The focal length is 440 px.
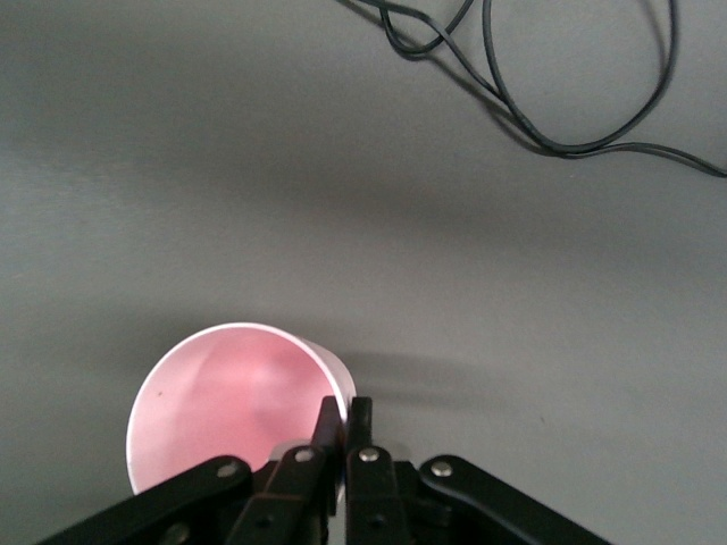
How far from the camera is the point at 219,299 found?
0.849ft

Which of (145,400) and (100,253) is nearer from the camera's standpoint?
(145,400)

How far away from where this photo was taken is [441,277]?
0.27 m

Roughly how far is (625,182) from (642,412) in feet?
0.48

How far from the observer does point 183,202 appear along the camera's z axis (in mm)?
257

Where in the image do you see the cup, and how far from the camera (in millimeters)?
(227,399), 191 millimeters

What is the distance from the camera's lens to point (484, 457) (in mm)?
269

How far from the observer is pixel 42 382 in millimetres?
252

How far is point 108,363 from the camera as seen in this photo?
0.835ft

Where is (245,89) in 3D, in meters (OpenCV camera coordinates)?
(-0.072, -0.110, 0.260)

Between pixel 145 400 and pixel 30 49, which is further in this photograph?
pixel 30 49

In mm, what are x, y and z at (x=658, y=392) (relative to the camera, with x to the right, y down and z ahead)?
(185, 75, 277)

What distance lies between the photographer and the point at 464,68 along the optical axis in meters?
0.27

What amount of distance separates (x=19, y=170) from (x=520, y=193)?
29.6 cm

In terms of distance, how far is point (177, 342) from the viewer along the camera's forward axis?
0.845 feet

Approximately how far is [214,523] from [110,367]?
0.609 ft

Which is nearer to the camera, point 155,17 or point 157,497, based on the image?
point 157,497
